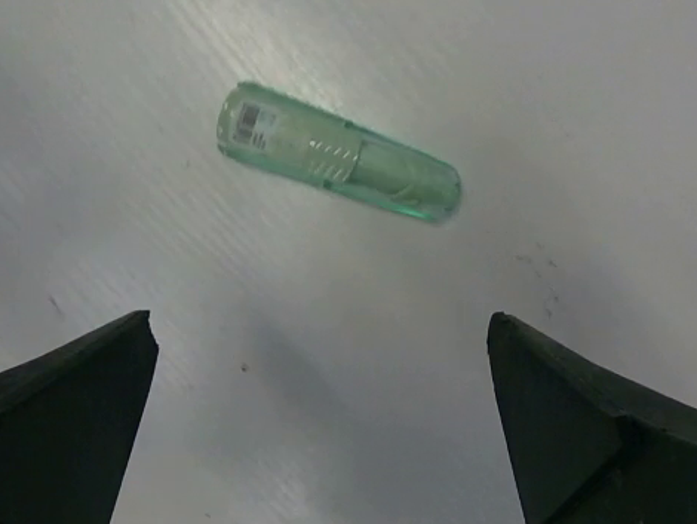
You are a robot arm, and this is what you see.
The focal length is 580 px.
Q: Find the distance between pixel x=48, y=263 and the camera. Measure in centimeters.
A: 22.0 cm.
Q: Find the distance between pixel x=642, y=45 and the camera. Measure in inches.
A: 7.7 in.
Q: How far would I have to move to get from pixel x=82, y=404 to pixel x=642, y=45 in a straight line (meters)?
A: 0.201 m.
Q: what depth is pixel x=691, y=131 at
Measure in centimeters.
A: 19.9 cm.
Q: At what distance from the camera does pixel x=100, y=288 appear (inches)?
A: 8.7 in.
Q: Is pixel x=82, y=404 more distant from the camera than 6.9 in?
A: Nope.
